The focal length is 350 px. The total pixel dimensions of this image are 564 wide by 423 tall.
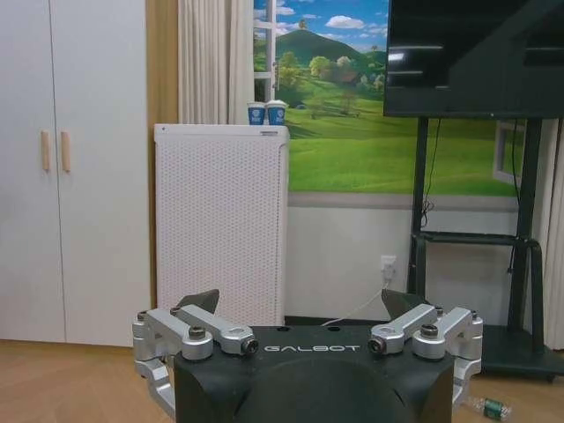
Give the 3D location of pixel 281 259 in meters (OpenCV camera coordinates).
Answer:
(-0.002, 0.183, 1.476)

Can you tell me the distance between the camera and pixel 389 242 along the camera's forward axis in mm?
1897

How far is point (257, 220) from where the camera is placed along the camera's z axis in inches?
57.18

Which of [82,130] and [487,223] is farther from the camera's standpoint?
[487,223]

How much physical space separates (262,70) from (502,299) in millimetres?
1802

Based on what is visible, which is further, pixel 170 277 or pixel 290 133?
pixel 290 133

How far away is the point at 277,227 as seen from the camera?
4.762 ft

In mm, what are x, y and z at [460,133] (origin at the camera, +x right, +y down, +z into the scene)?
(931, -433, 1797)

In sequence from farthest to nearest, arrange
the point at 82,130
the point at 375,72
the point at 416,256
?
the point at 375,72
the point at 416,256
the point at 82,130

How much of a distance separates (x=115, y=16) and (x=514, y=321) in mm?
2321

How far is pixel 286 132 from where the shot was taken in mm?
1403

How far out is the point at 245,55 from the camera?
1.735 meters

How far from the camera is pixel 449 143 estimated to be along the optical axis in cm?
180.8

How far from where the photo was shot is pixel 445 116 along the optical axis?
1.572 metres

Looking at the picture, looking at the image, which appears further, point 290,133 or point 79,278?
point 290,133

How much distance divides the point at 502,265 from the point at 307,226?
1073 mm

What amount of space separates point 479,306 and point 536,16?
1416 mm

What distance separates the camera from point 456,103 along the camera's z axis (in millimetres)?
1550

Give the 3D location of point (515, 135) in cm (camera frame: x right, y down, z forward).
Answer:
(120.4, -42.0, 177.3)

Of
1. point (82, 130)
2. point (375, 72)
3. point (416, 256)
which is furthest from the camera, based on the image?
point (375, 72)

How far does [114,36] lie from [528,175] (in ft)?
6.444

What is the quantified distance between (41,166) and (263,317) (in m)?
1.148

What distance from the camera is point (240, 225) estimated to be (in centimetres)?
146.1
